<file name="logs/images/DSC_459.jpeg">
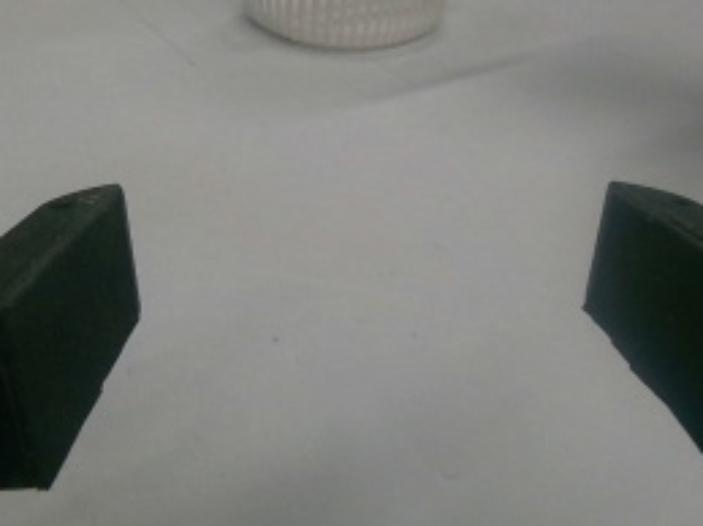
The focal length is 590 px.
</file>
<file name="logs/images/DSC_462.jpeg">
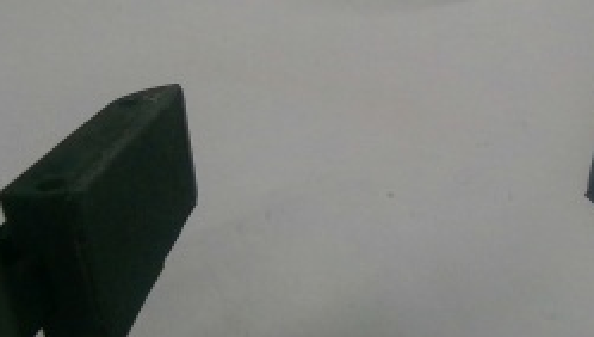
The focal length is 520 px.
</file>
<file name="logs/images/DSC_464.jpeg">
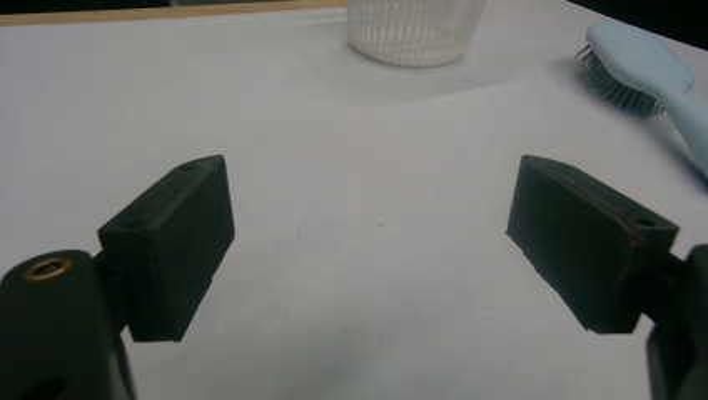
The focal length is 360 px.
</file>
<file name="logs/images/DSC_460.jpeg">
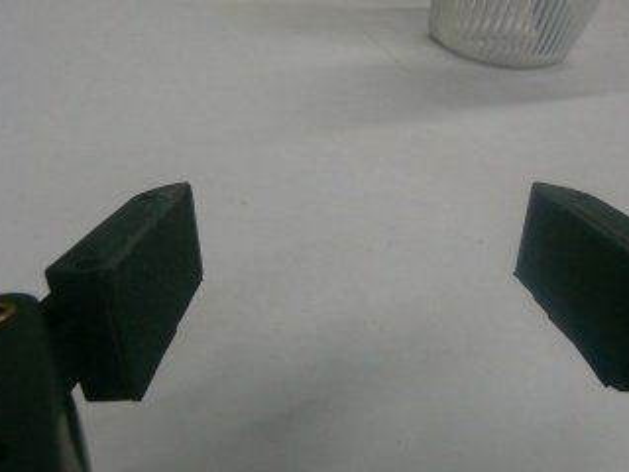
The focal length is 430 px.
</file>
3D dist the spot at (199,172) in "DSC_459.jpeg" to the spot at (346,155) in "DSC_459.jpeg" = 6.2cm.
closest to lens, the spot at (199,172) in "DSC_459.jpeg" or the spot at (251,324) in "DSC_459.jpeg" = The spot at (251,324) in "DSC_459.jpeg".
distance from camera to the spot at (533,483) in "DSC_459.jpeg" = 15.4cm.
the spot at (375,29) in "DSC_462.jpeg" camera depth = 25.2cm.
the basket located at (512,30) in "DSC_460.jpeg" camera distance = 29.9cm.
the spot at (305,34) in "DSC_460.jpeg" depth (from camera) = 32.5cm.
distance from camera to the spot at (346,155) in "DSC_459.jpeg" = 25.2cm.
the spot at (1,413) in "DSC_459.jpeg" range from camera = 6.9cm.
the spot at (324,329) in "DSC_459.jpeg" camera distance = 18.2cm.
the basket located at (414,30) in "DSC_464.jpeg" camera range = 30.7cm.
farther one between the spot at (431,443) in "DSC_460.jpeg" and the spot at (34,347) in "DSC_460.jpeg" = The spot at (431,443) in "DSC_460.jpeg".
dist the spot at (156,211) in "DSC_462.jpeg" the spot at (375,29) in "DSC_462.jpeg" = 18.8cm.
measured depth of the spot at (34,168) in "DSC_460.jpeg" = 18.7cm.
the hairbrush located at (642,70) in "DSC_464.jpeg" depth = 30.2cm.
